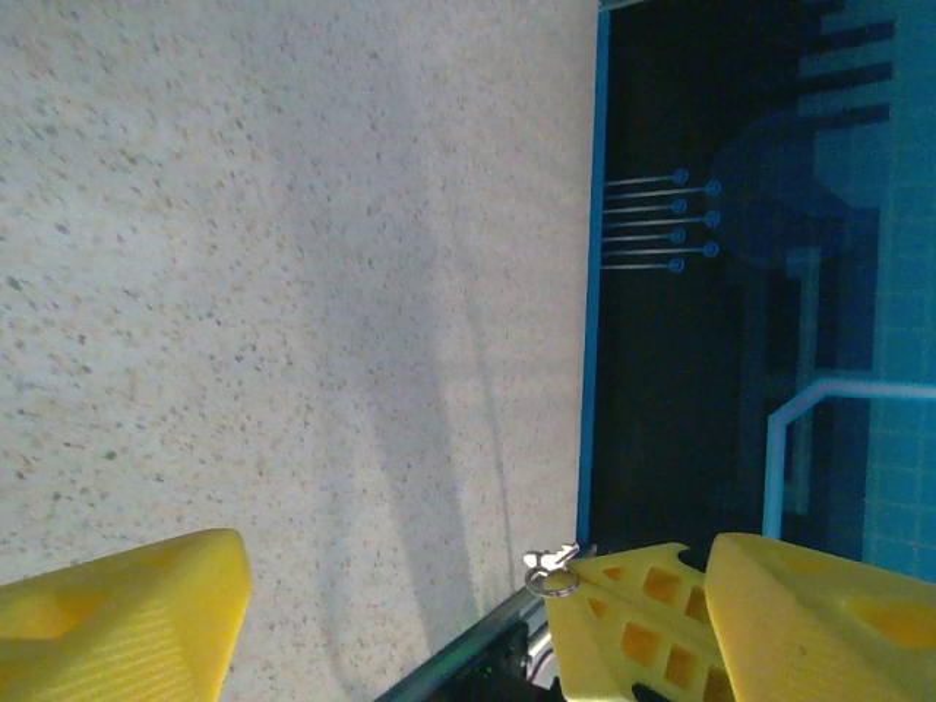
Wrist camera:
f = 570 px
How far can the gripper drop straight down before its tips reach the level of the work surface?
The drop is 19.5 cm.
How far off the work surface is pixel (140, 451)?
It's 0.0 cm up.
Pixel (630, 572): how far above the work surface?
Its height is 19.6 cm.
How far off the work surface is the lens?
The camera is at 24.1 cm.
